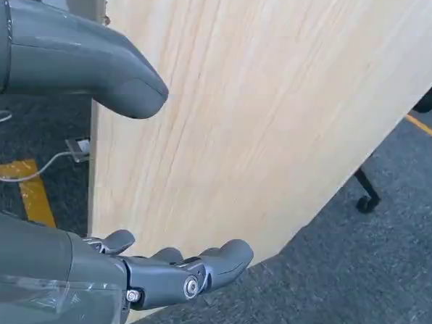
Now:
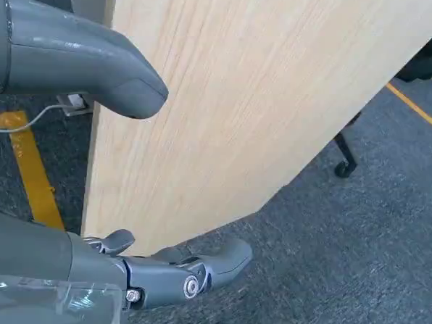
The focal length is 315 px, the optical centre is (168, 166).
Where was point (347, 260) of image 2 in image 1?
[381, 306]
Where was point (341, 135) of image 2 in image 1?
[361, 167]
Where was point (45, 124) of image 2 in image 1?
[54, 171]
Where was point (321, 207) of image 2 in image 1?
[346, 247]
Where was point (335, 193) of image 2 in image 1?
[360, 230]
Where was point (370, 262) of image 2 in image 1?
[409, 308]
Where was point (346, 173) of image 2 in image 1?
[369, 208]
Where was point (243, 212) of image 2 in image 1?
[262, 256]
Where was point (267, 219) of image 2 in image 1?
[288, 262]
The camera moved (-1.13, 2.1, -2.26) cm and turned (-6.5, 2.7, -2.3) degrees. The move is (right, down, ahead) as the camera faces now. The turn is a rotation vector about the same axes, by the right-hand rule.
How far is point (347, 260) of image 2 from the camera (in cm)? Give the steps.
In image 1: (381, 306)
Lens distortion: small
Without the rotation = (381, 306) rotated by (6.5, -2.7, 2.3) degrees = (347, 269)
Parallax in y = 269 − 260 = 9 px, too small to triangulate
Depth ≈ 88.8 cm
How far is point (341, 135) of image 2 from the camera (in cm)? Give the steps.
In image 1: (361, 167)
Lens distortion: small
Without the rotation = (361, 167) rotated by (6.5, -2.7, 2.3) degrees = (342, 139)
Parallax in y = 139 − 135 = 4 px, too small to triangulate
Depth ≈ 104.6 cm
